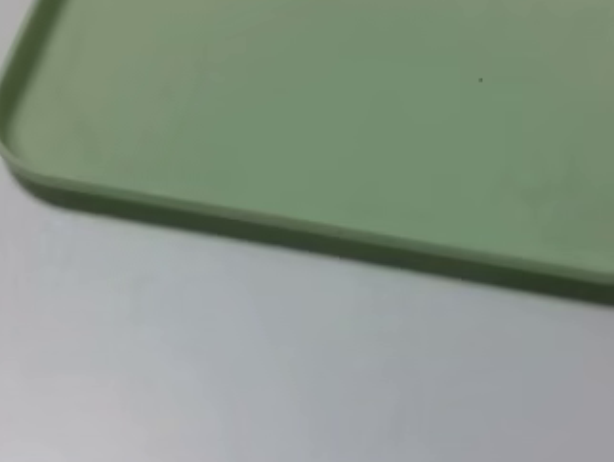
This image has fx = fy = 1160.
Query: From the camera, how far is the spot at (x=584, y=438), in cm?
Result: The spot at (x=584, y=438) sits about 36.3 centimetres away.
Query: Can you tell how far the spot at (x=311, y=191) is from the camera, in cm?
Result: That's 41.3 centimetres.
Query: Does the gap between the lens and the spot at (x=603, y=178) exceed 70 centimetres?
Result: nope
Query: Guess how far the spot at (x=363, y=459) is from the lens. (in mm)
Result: The depth is 360 millimetres.
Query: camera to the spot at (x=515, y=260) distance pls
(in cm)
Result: It's about 39.2 centimetres away.
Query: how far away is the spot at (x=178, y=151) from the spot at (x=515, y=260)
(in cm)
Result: That's roughly 12.8 centimetres.
